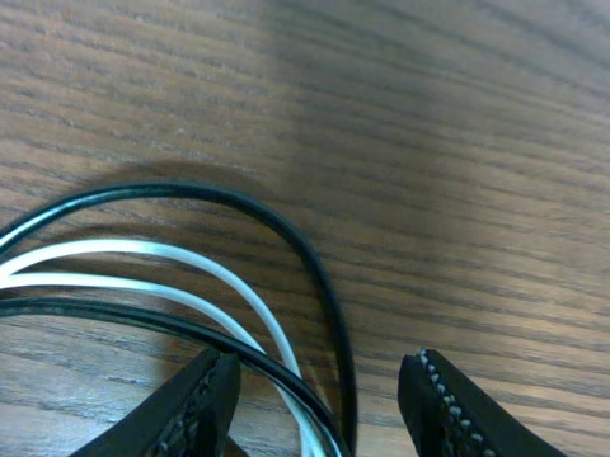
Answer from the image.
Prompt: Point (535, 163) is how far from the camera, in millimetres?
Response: approx. 139 mm

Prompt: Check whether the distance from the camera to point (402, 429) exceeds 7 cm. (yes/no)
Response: yes

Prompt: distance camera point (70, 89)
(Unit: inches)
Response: approx. 4.6 in

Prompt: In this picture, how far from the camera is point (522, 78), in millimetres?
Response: approx. 141 mm

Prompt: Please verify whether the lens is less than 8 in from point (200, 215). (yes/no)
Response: yes

